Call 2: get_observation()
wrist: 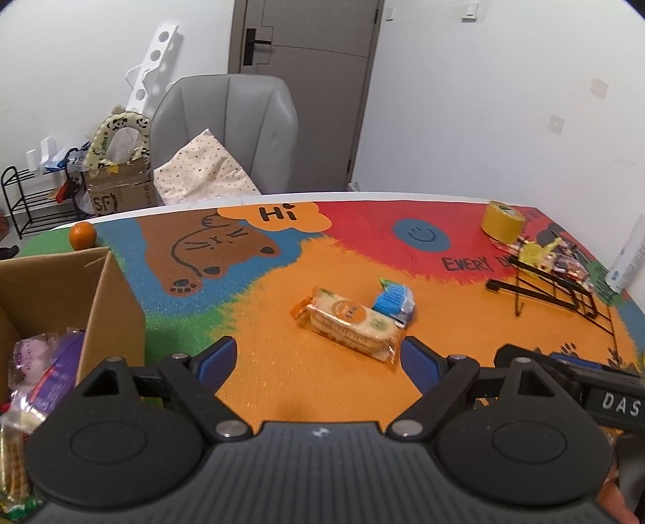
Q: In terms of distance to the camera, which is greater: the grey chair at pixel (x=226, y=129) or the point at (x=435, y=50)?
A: point at (x=435, y=50)
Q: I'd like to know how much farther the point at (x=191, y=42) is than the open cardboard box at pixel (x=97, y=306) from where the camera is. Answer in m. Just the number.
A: 1.059
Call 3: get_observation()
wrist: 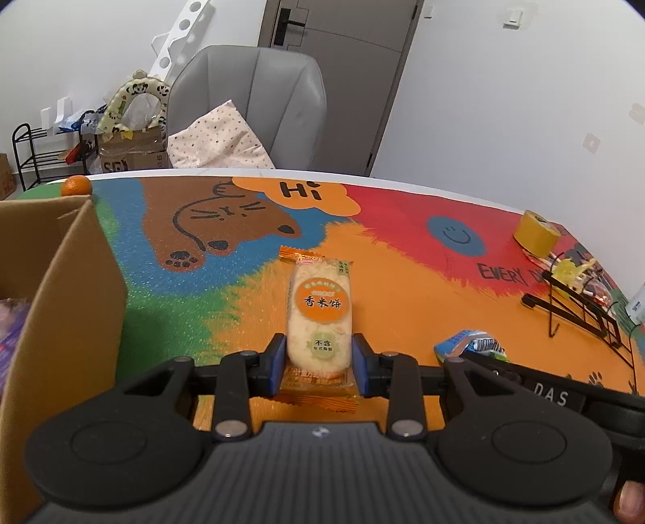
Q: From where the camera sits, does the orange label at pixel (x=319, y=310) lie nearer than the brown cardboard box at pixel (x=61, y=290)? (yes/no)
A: No.
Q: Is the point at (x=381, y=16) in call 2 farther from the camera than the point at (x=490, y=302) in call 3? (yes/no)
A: Yes.
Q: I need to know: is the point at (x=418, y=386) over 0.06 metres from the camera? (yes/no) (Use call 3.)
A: Yes.
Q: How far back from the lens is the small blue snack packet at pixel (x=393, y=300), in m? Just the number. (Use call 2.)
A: 0.284
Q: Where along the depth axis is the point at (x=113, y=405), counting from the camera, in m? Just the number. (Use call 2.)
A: 0.058
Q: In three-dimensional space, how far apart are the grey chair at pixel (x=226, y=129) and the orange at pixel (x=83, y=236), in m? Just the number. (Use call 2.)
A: 0.694
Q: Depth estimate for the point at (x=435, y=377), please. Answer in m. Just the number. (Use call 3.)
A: 0.095
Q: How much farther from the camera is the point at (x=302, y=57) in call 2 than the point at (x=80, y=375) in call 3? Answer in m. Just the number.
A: 1.352
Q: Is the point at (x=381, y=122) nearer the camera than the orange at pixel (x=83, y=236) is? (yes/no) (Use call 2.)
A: No.
